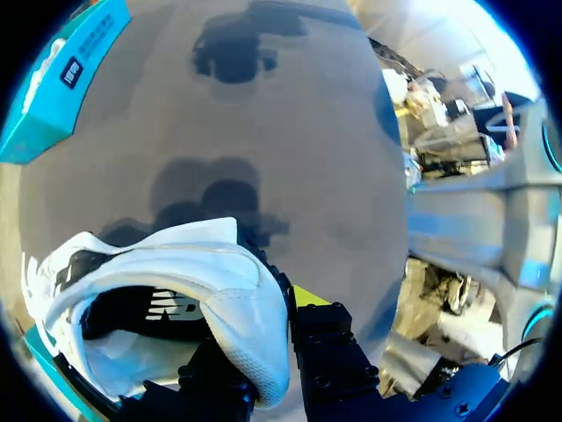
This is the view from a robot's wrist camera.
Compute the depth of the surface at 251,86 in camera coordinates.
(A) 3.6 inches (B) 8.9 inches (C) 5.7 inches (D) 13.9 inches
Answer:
(B) 8.9 inches
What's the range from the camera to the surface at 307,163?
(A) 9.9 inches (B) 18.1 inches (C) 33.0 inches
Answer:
(A) 9.9 inches
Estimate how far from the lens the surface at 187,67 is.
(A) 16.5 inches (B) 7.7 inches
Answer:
(B) 7.7 inches
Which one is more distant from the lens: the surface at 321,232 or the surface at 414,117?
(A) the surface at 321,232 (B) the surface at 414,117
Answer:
(B) the surface at 414,117
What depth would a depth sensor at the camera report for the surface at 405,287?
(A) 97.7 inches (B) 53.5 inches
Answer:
(B) 53.5 inches
